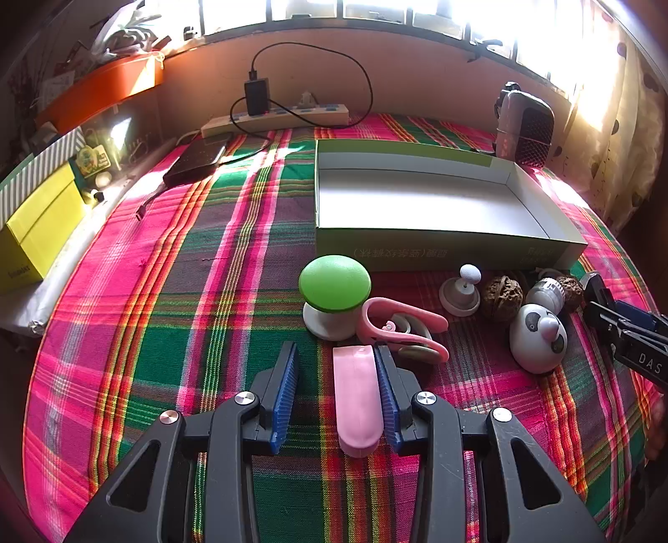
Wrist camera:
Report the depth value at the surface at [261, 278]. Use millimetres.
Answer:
I'd say 158 millimetres.
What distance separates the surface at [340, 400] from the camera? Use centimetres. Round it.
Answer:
9 centimetres or so.
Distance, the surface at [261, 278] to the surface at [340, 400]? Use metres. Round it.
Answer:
Around 0.09 metres, point to point.
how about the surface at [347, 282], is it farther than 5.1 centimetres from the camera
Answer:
yep
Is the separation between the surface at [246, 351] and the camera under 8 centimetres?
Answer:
nope
